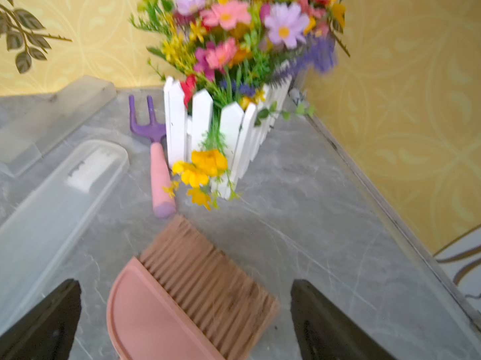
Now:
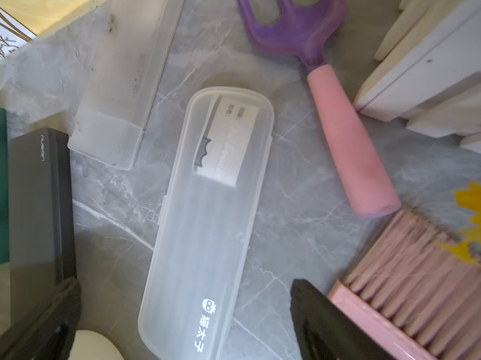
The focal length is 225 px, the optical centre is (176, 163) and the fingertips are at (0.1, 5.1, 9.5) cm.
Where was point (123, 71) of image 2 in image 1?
[46, 119]
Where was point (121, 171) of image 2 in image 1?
[6, 177]
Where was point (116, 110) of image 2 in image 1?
[27, 135]
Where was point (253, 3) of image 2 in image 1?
[138, 117]
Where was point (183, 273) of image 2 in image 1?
[14, 254]
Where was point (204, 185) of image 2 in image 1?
[69, 191]
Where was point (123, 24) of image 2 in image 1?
[60, 100]
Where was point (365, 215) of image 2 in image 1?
[161, 219]
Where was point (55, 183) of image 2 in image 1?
out of view
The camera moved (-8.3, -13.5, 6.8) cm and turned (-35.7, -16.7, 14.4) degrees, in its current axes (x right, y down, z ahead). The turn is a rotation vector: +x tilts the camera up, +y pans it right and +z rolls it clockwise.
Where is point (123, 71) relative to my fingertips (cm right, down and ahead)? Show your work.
In image 1: (46, 119)
Lens distortion: small
With the camera's turn undone = (46, 119) rotated by (35.7, 16.7, -14.4) degrees = (70, -12)
Parallax in y = -12 - 71 = -83 px
Pixels from centre = -12 - 163 = -175 px
Depth = (focal length · move down - pixels from centre · move ahead) / parallax = (225 · (-13.5) - (-175) · 6.8) / (-83) = (-3037.5 - (-1190)) / (-83) = -1847.5 / (-83) = 22.3 cm
Right of the camera ≈ -5.3 cm
Down from the camera ≈ -8.5 cm
From the fingertips = (right, down, depth) - fingertips = (-5.3, -8.5, 22.3) - (0.1, 5.1, 9.5) = (-5.4, -13.6, 12.8) cm
Between the fingers? no
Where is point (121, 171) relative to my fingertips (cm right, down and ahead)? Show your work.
In image 1: (6, 177)
Lens distortion: small
With the camera's turn undone = (6, 177) rotated by (35.7, 16.7, -14.4) degrees = (72, 68)
Parallax in y = 68 - 171 = -103 px
Pixels from centre = 68 - 163 = -95 px
Depth = (focal length · move down - pixels from centre · move ahead) / parallax = (225 · (-13.5) - (-95) · 6.8) / (-103) = (-3037.5 - (-646)) / (-103) = -2391.5 / (-103) = 23.2 cm
Right of the camera = (x - centre x) · depth / focal length = (121 - 176) · 23.2 / 225 = -5.7 cm
Down from the camera = (y - centre y) · depth / focal length = (171 - 163) · 23.2 / 225 = 0.8 cm
From the fingertips = (right, down, depth) - fingertips = (-5.7, 0.8, 23.2) - (0.1, 5.1, 9.5) = (-5.8, -4.3, 13.7) cm
Between the fingers? no
